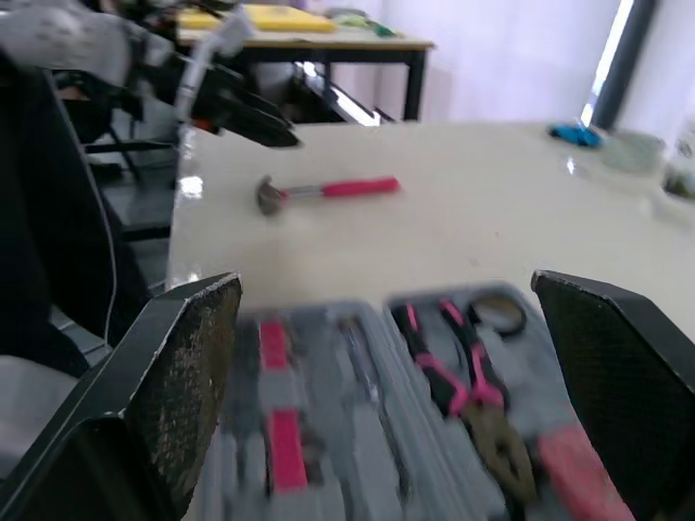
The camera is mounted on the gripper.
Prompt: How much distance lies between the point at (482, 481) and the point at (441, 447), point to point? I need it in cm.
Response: roughly 2.6 centimetres

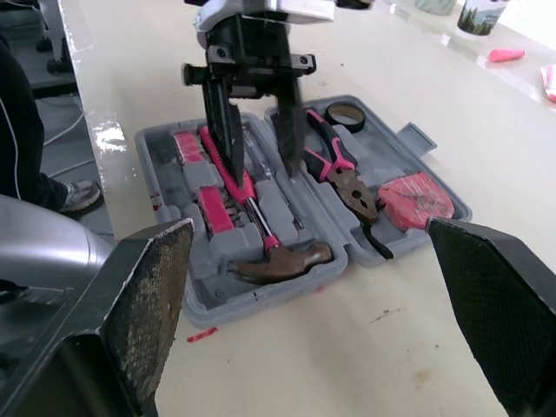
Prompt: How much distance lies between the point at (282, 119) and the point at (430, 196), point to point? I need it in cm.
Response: roughly 15.2 centimetres

